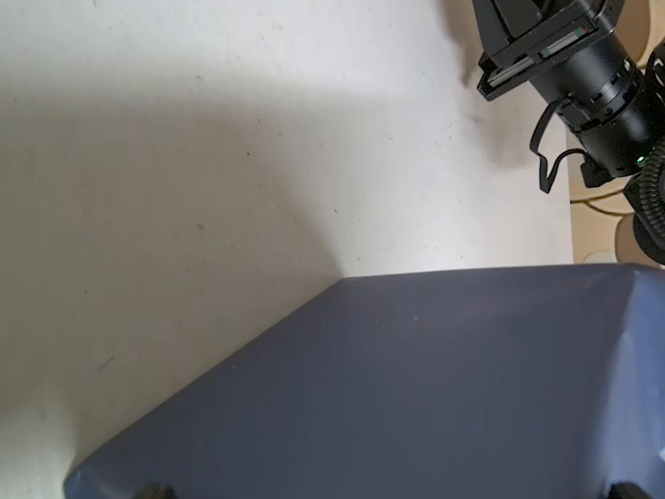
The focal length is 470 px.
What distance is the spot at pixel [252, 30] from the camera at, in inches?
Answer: approx. 7.2 in
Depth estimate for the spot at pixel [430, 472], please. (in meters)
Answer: approx. 0.090 m
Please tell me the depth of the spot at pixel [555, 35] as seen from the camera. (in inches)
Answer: approx. 10.5 in
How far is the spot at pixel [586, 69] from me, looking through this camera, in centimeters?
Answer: approx. 27.9 cm
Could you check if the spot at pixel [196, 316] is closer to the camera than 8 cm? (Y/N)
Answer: N
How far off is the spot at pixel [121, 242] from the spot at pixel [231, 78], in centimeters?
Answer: approx. 6.8 cm
